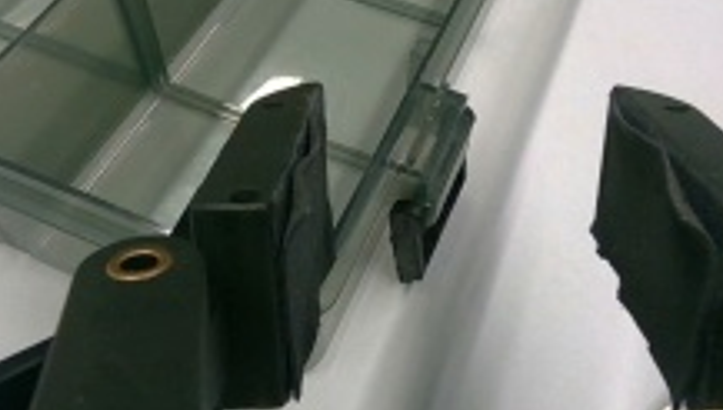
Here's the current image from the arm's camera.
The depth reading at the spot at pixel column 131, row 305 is 7 cm.
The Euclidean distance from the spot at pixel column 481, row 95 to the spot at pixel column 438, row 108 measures 5 cm.
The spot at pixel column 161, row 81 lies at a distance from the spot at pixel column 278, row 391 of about 11 cm.
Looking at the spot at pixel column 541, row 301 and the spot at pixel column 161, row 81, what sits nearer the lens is the spot at pixel column 541, row 301.
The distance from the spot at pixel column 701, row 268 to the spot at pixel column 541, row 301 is 7 cm.
